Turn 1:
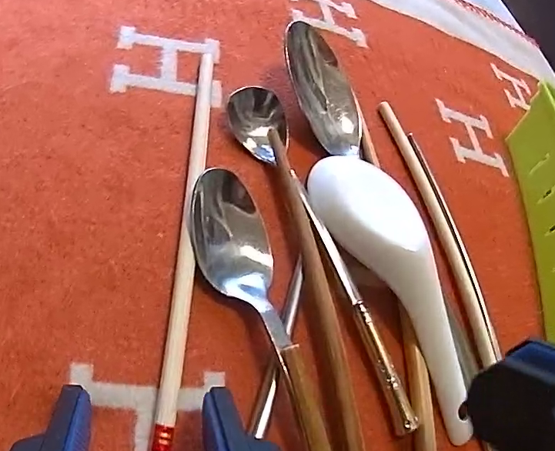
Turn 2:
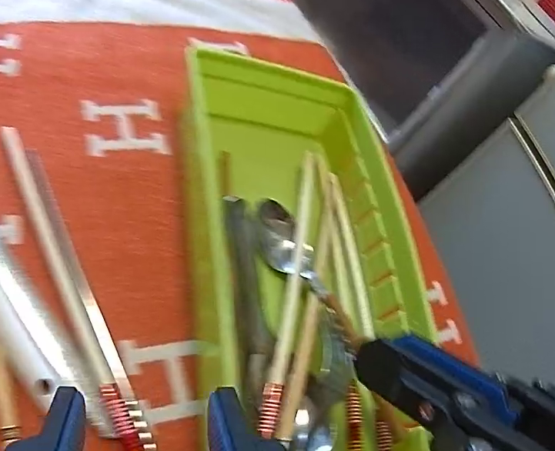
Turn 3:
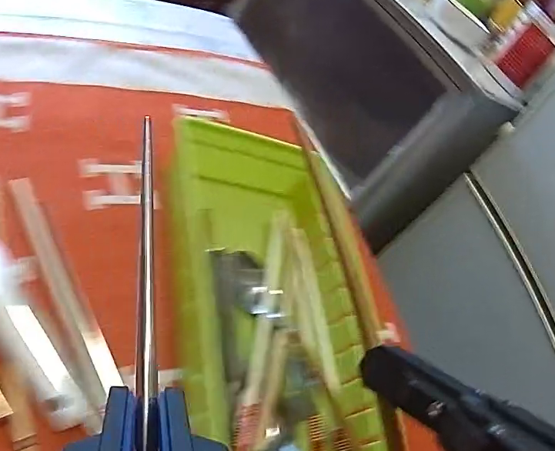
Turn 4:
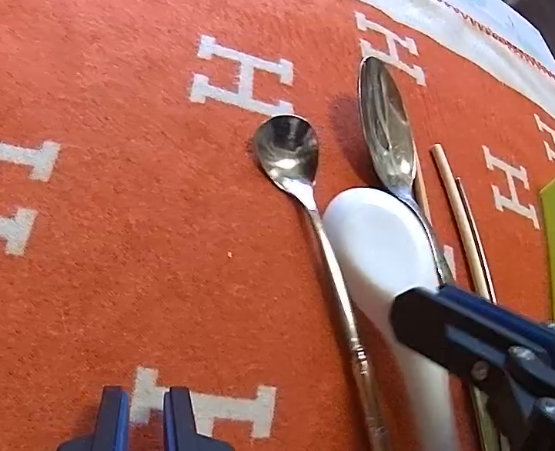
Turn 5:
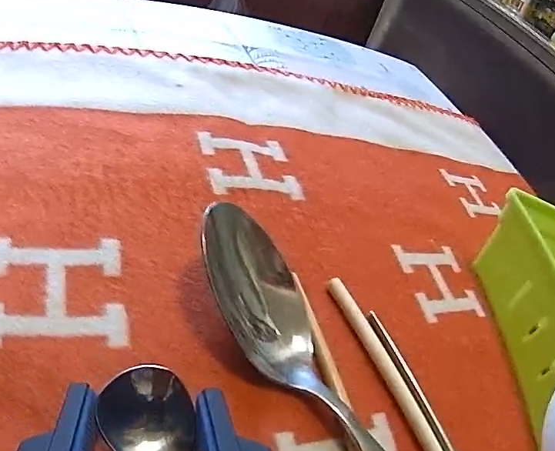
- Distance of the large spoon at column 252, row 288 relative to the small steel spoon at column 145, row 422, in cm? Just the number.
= 5.3
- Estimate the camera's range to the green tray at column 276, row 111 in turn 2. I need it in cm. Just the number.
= 31.3
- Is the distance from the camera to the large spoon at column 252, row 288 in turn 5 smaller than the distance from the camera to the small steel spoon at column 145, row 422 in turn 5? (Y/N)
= N
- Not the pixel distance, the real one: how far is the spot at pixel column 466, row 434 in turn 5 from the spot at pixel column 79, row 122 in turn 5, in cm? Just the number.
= 21.8
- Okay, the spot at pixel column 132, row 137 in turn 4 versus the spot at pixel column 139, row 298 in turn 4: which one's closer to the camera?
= spot at pixel column 139, row 298 in turn 4
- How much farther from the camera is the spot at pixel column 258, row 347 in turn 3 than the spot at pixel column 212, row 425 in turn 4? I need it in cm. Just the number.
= 14.0
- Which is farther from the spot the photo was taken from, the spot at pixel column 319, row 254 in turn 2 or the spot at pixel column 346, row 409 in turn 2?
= spot at pixel column 319, row 254 in turn 2
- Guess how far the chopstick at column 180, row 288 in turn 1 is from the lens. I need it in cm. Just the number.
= 14.2
